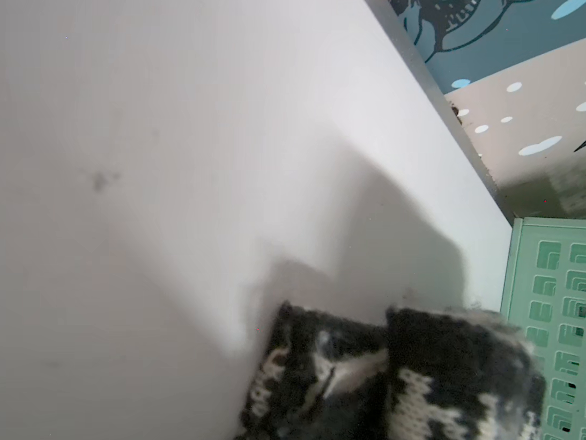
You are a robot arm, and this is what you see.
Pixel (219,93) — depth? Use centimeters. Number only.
7.9
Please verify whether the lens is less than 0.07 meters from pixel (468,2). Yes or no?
no
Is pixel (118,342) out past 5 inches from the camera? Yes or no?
no
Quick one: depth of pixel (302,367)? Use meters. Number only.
0.086
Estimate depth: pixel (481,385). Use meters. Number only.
0.078
